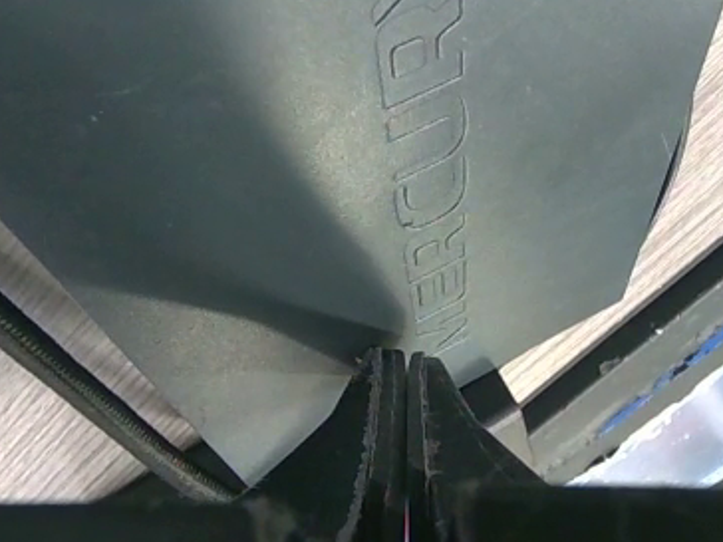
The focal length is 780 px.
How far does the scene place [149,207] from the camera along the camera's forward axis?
90 mm

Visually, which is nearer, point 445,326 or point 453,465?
point 453,465

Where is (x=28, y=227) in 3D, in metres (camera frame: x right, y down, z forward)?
(-0.035, -0.005, 0.084)

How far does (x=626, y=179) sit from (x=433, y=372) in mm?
51

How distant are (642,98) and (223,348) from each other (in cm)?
7.6

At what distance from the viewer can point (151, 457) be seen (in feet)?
0.553

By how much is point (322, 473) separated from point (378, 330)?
2.23 inches

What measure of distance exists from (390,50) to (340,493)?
0.048 meters

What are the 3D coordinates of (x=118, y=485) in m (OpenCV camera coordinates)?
(-0.059, 0.052, 0.195)

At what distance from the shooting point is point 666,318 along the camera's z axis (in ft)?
1.005

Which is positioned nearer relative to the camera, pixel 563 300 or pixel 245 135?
pixel 245 135

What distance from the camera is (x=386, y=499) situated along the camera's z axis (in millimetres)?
79

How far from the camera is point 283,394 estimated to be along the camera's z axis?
5.59 inches

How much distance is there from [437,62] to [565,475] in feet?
1.154

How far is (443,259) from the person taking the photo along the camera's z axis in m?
0.131

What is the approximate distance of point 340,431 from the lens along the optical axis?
9.9 centimetres

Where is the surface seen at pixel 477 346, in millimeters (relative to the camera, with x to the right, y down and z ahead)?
(25, 16, 168)

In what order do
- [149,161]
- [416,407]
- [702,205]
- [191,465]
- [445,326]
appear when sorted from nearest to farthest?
[149,161] < [416,407] < [445,326] < [191,465] < [702,205]

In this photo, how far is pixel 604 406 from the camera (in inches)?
13.71

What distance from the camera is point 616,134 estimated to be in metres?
0.124

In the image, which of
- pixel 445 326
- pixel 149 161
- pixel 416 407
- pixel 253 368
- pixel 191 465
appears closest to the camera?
pixel 149 161

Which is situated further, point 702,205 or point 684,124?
point 702,205
